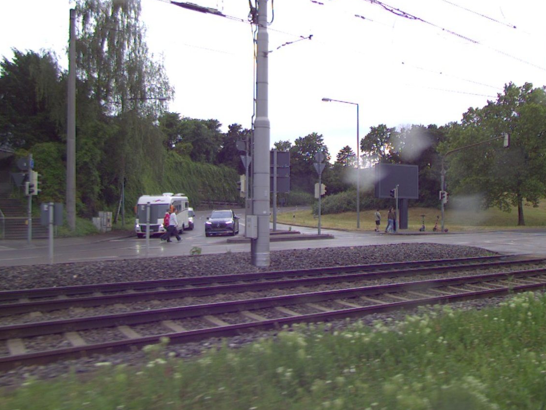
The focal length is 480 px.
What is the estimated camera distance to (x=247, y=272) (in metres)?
11.7

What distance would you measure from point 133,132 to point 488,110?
42376 mm

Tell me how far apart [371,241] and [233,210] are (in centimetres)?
1743

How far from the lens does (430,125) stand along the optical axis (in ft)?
239

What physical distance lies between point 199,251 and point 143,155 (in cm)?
3017

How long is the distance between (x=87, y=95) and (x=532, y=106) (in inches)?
1751

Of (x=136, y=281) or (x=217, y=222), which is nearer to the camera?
(x=136, y=281)

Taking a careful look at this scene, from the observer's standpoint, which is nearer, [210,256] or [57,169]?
[210,256]

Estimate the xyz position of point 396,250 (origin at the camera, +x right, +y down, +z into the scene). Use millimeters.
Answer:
(4103, 1460, 15862)

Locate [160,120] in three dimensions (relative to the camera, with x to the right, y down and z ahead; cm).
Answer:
(-1025, -737, 4344)

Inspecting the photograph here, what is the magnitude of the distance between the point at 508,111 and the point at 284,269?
1982 inches

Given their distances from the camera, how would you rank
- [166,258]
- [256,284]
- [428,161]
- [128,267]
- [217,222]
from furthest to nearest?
[428,161], [217,222], [166,258], [128,267], [256,284]

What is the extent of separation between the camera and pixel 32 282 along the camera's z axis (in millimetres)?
9119

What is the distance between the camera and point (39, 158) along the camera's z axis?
3217 cm

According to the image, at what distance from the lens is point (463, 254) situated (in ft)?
53.9

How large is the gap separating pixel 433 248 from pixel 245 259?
7482 mm

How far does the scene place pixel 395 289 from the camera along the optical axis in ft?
30.3

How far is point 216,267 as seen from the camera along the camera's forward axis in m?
11.9

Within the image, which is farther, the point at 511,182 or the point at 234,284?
the point at 511,182

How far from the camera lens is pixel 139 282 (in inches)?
395

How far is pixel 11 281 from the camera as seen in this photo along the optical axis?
372 inches

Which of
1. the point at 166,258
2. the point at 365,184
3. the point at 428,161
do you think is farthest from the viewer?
the point at 365,184

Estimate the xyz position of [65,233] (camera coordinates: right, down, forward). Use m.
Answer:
(-12.04, 1.56, 27.74)
